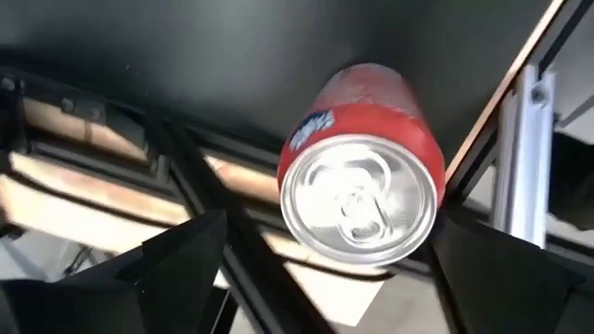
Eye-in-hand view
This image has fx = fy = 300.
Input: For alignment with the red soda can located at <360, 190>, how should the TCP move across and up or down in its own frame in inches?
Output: To face the red soda can located at <360, 190> head-on, the hand should translate 0.4 inches to the right and 0.6 inches up.
